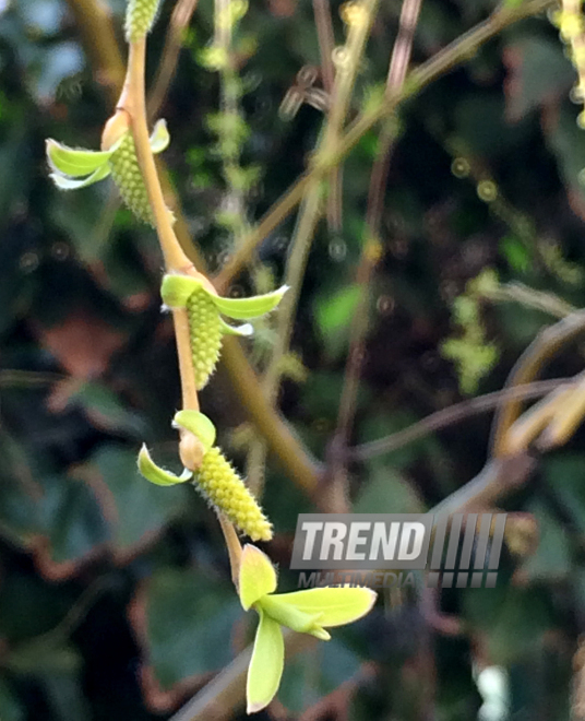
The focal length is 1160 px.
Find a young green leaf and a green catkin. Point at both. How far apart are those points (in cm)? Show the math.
Young green leaf: pixel (265, 664), depth ≈ 17.3 cm
Green catkin: pixel (204, 335), depth ≈ 18.7 cm
Gap in the image plane ≈ 5.0 cm
Depth gap = 18.7 - 17.3 = 1.4 cm
Total distance = √(gap in the image plane² + depth gap²) = √(5.0² + 1.4²) = 5.2 cm
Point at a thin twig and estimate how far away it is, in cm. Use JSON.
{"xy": [160, 209], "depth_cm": 18.6}
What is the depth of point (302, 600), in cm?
17.7
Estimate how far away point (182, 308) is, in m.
0.187
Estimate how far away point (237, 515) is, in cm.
17.1
